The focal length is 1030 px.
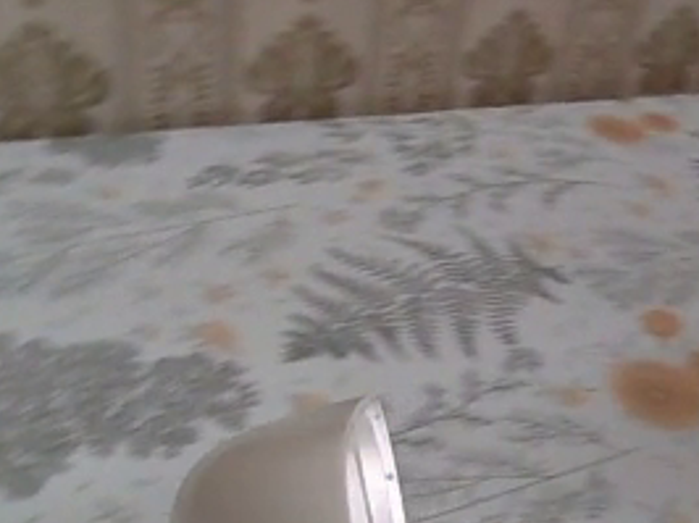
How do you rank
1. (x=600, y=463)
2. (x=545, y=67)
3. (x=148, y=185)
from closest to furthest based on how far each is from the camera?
1. (x=600, y=463)
2. (x=148, y=185)
3. (x=545, y=67)

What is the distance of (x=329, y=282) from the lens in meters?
0.487

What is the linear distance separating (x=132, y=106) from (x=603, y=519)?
347 mm

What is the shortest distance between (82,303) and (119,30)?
0.561ft

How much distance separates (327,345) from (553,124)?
281 mm

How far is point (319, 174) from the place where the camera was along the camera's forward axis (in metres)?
0.569

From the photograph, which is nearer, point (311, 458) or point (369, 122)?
point (311, 458)

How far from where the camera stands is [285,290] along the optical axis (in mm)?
477

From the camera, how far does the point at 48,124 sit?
57.3 cm

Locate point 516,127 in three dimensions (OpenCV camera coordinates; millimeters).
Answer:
(105, -84, 647)

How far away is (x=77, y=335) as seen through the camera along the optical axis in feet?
1.438

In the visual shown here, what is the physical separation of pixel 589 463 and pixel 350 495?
34.8cm

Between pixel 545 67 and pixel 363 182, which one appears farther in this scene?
pixel 545 67

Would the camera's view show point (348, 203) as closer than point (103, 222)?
No

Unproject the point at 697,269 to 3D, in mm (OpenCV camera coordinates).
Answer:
(187, 3, 532)

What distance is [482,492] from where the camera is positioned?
1.251ft

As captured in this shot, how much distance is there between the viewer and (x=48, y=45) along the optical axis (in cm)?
55.1

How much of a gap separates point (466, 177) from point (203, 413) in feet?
0.797

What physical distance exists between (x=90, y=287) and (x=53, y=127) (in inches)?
5.62

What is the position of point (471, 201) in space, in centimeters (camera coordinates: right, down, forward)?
(6.7, -3.3, 56.4)

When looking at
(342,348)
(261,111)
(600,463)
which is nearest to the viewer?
(600,463)

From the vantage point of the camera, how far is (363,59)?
629 mm

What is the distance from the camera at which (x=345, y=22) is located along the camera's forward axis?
2.004 ft
